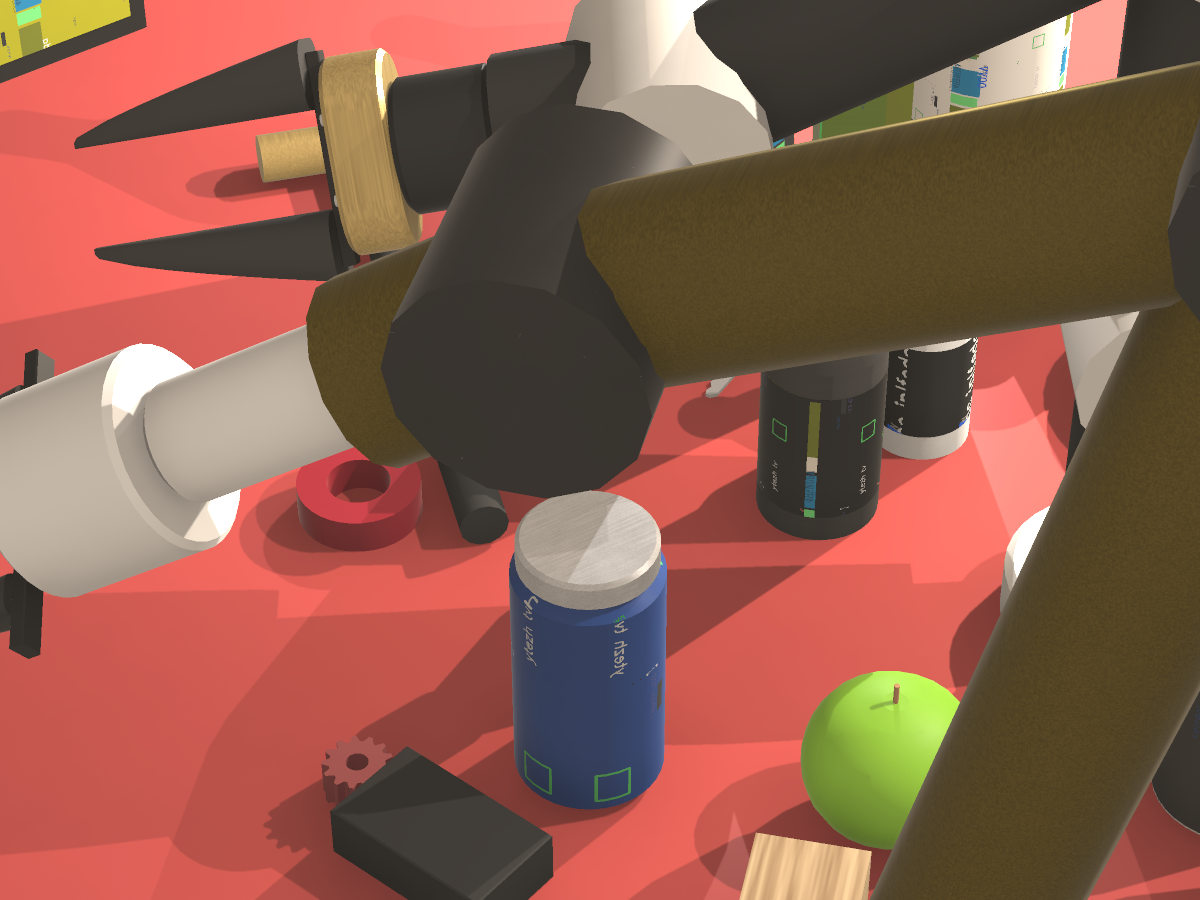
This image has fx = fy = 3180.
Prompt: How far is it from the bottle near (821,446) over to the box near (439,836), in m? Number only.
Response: 0.28

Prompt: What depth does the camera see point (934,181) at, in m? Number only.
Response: 0.86

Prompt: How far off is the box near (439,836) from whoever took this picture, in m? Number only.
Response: 1.40

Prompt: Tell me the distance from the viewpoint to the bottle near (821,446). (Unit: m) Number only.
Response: 1.54

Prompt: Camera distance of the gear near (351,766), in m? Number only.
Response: 1.45

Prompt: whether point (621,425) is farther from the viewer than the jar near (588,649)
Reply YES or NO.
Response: NO.

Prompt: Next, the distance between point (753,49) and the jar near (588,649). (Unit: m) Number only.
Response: 0.27

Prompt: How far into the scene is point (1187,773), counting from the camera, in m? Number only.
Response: 1.41

